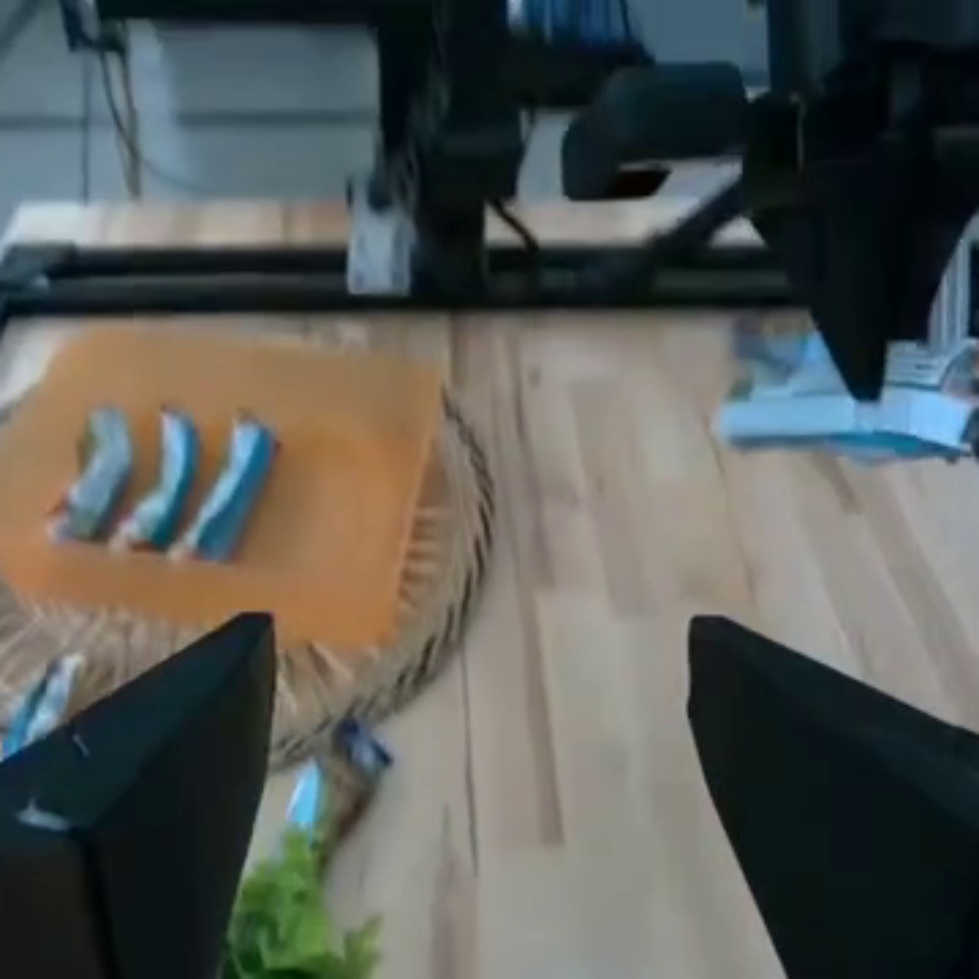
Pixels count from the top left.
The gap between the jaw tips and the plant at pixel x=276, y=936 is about 21.8 cm.
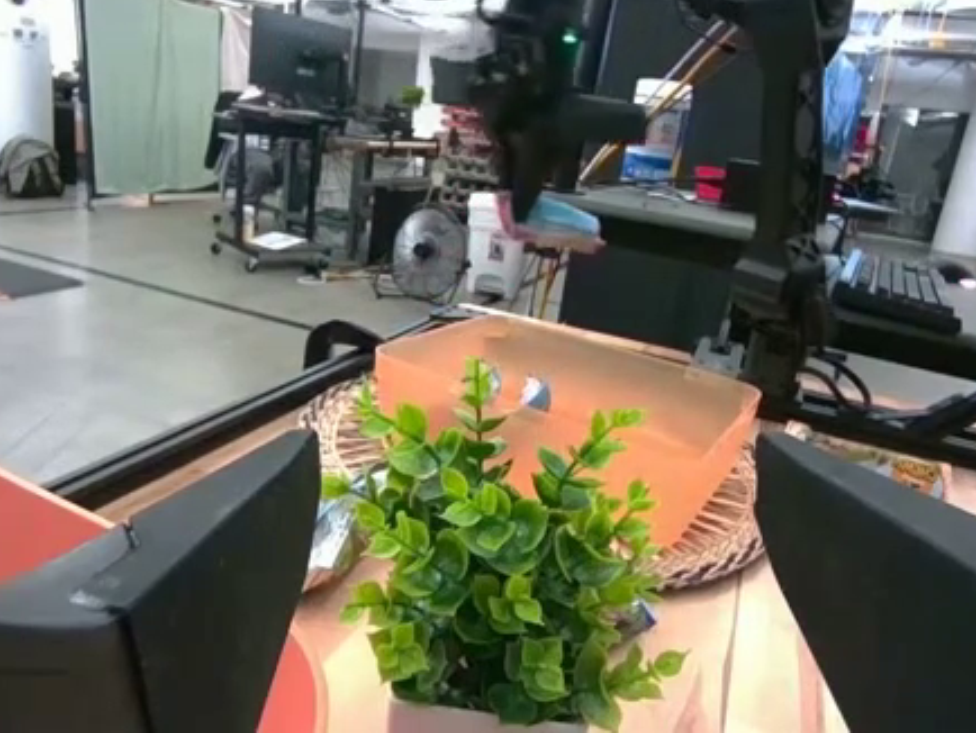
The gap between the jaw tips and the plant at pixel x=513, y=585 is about 11.9 cm.
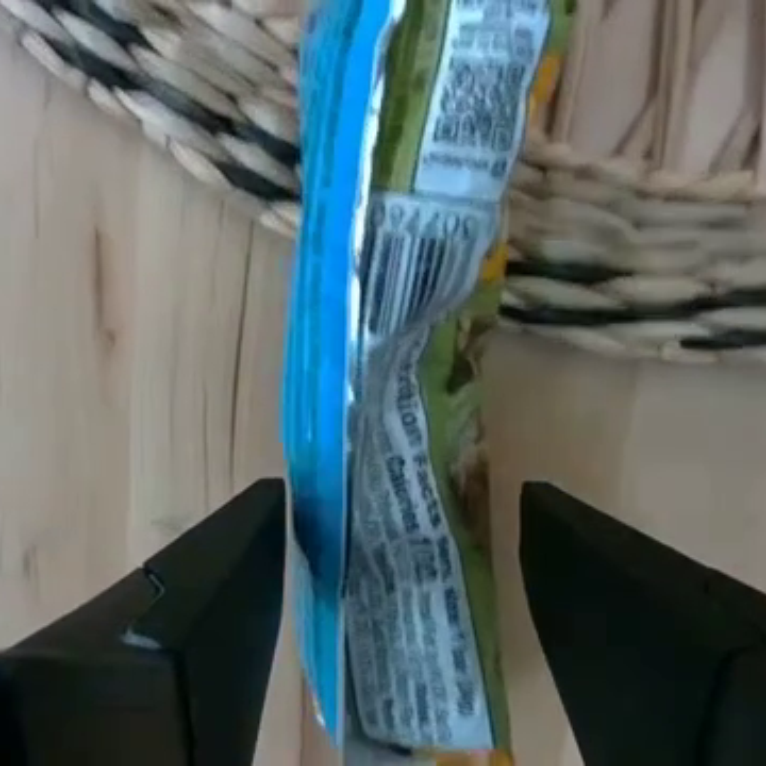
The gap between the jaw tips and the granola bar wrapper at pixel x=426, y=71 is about 6.4 cm.
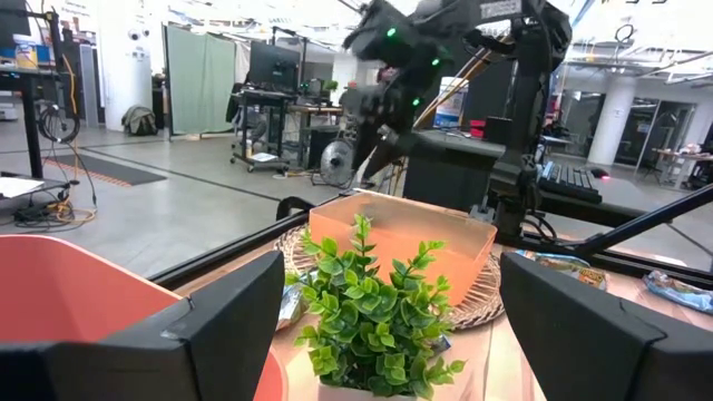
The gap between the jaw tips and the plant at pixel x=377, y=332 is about 12.2 cm.
